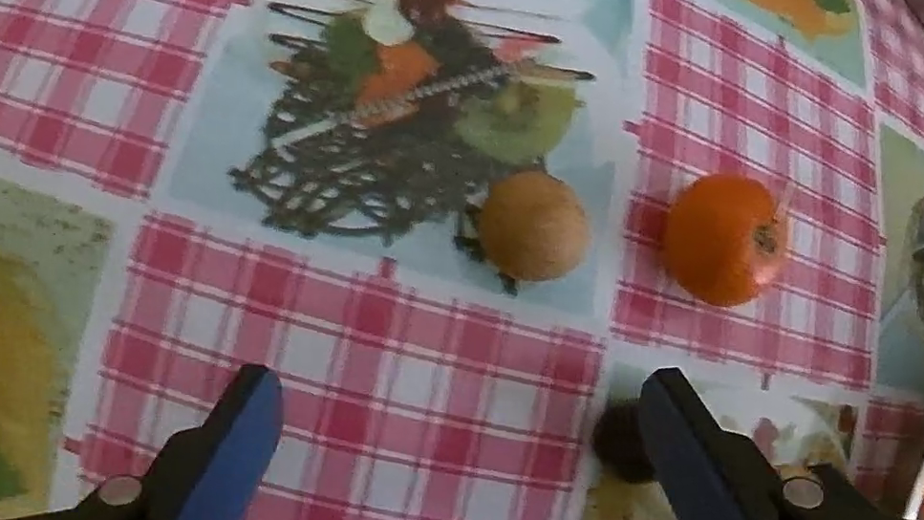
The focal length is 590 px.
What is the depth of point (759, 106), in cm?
18.6
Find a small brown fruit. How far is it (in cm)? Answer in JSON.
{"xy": [532, 225], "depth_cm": 13.2}
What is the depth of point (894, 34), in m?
0.229
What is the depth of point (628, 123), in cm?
16.8
